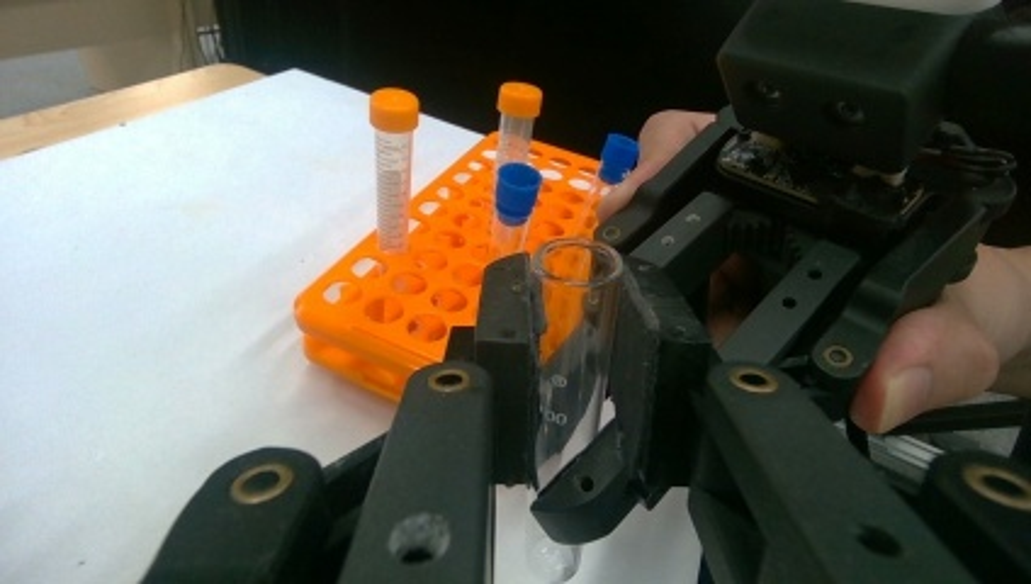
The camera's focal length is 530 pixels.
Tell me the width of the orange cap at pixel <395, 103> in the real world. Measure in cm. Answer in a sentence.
It's about 1.9 centimetres across.

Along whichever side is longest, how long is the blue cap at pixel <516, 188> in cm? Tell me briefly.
About 2.1 centimetres, I think.

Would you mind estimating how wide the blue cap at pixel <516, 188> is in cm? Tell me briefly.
Around 1.4 centimetres across.

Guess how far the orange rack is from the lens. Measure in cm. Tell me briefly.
25.0 centimetres, roughly.

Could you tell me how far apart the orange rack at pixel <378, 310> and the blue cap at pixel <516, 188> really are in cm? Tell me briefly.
About 10.1 centimetres.

